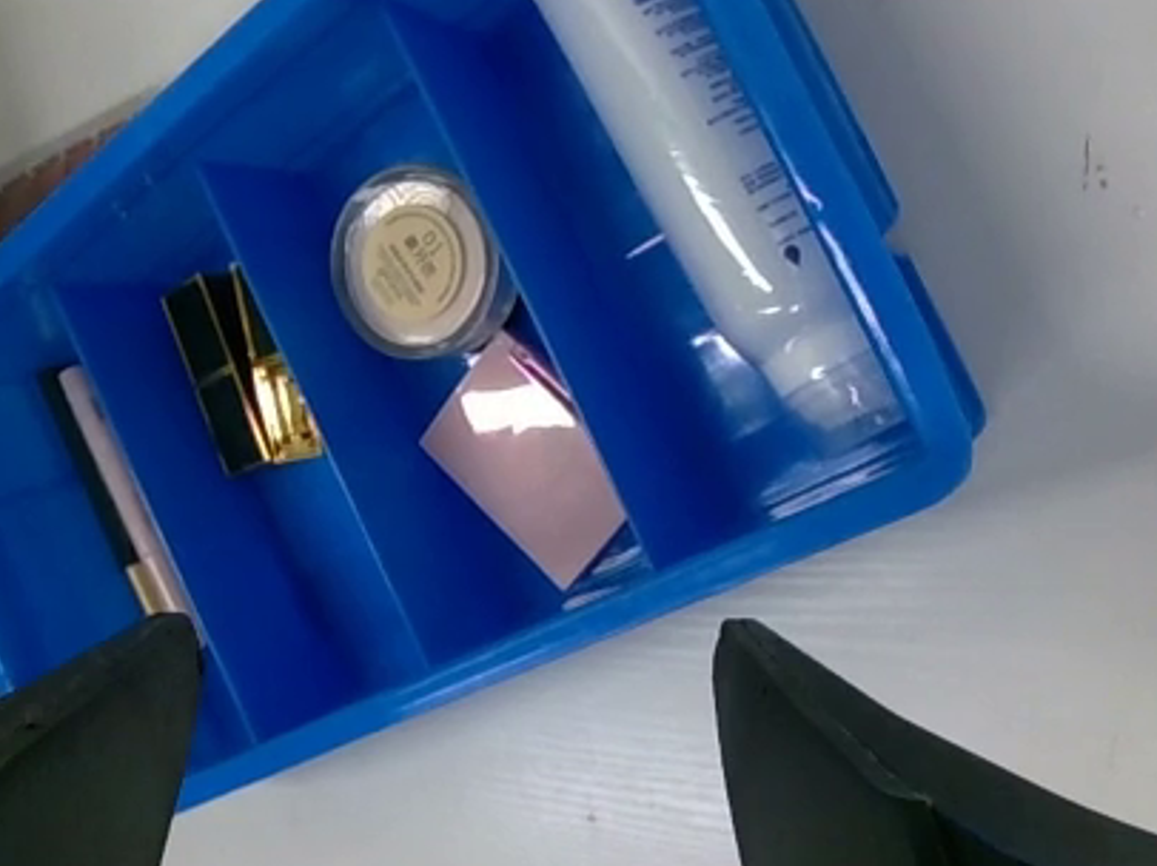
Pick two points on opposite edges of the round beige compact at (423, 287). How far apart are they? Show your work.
Real size ≈ 6.1 cm
Edges: (381, 175), (448, 354)
Apparent size = sqrt((448 - 381)^2 + (354 - 175)^2) = 191 px
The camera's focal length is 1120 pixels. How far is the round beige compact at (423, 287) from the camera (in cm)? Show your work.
Depth = focal length * real size / apparent size = 1120 * 6.1 / 191 = 35.8 cm
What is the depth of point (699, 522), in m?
0.33
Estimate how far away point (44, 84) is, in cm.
46.4
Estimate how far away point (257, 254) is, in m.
0.36
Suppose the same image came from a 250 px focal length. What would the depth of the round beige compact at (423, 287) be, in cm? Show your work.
Depth = focal length * real size / apparent size = 250 * 6.1 / 191 = 8.0 cm
